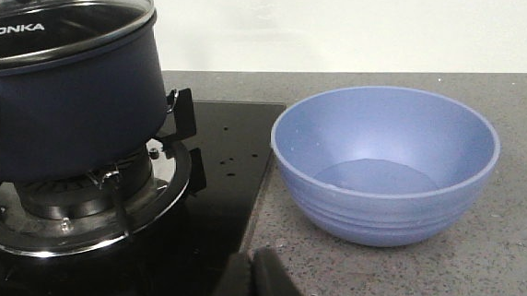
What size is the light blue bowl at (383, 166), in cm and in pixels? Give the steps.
Physical size ≈ 12.7 cm
Edges: (278, 166), (494, 166)
Size in pixels = 494 - 278 = 216 px
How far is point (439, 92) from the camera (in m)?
0.507
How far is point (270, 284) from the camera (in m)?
0.094
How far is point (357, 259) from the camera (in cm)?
31.3
